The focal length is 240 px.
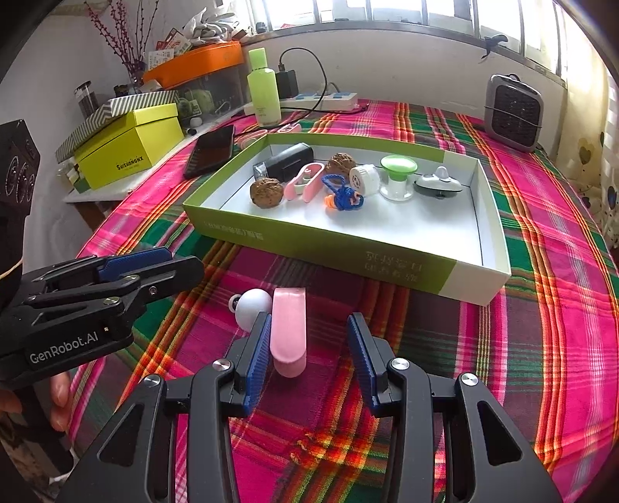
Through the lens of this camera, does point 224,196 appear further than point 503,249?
Yes

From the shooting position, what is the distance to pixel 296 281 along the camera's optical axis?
160 mm

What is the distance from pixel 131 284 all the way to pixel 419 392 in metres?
0.125

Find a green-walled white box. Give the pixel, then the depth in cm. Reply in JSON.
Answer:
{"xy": [321, 248], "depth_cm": 14.7}

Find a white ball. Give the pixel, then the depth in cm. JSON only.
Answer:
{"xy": [253, 304], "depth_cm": 12.7}

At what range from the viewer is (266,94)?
1.115 ft

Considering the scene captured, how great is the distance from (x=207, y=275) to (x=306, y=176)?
0.128m

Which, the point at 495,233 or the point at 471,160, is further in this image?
the point at 471,160

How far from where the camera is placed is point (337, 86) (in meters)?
0.516

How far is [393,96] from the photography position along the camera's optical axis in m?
0.486

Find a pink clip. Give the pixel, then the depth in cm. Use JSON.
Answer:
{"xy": [288, 333], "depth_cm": 11.2}

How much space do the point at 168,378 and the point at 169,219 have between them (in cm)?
18.2

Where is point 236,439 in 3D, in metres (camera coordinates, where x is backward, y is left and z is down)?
(-0.097, 0.038, 0.097)

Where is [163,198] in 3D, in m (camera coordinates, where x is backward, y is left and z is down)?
(-0.272, 0.194, -0.083)

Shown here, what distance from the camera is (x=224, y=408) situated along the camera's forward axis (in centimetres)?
6.3

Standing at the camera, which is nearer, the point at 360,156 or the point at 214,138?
the point at 360,156

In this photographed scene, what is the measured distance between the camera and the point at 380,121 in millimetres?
344

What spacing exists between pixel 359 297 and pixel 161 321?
145 mm

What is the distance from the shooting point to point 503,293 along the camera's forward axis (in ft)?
0.416

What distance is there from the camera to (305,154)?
232 millimetres
